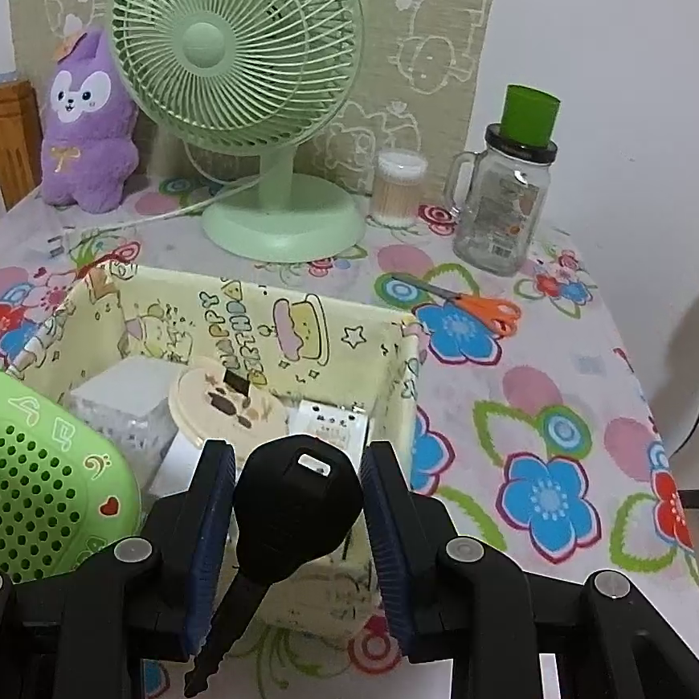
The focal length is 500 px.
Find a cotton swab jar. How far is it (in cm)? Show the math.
Pixel: (398, 186)
Edge pixels: (373, 185), (423, 192)
Size in pixels = sqrt((423 - 373)^2 + (192 - 185)^2) = 50 px
Real size ≈ 5.5 cm
Distance from the camera = focal length * real size / size in pixels = 500 * 5.5 / 50 = 55.0 cm
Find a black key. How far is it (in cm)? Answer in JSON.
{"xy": [293, 513], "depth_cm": 11.3}
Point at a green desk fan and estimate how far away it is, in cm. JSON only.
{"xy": [237, 46], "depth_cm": 30.3}
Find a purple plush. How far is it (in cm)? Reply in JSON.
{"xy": [88, 126], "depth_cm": 48.2}
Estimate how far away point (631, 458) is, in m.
0.309
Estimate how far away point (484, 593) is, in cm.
6.5
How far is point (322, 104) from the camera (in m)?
0.350
